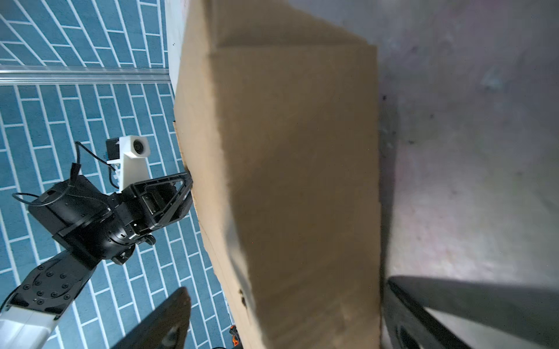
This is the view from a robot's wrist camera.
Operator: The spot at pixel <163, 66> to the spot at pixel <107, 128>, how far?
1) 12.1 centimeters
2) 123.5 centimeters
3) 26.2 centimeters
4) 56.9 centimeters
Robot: 3)
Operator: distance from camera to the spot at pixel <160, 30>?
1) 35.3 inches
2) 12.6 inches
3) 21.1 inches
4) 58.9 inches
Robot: 3)
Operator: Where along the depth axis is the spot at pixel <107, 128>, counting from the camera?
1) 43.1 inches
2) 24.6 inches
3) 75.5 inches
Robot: 2)
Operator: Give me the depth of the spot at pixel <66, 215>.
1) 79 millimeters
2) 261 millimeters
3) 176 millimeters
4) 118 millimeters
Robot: 2)
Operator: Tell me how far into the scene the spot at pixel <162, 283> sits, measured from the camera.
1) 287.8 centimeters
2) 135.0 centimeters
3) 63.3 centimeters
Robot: 3)
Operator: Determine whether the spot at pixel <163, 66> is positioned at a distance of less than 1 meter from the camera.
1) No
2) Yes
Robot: 2)
